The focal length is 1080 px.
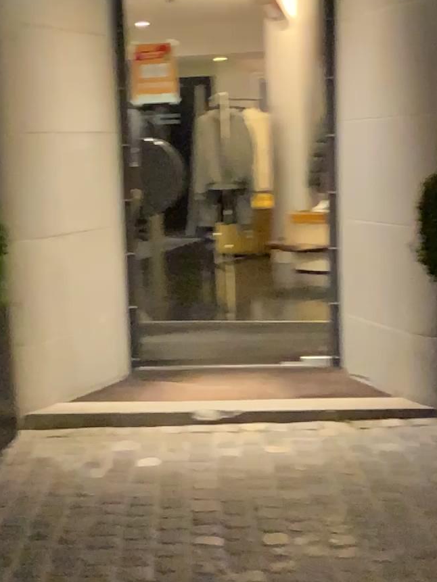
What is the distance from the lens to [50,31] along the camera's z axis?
4.90 metres

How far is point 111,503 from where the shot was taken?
3.71 metres

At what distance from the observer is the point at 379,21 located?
4.57 metres

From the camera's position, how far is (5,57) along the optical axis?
4526 mm

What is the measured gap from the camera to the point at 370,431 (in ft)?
14.4

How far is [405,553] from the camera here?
3.16 meters

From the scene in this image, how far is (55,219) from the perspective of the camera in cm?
491

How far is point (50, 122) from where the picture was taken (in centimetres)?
489
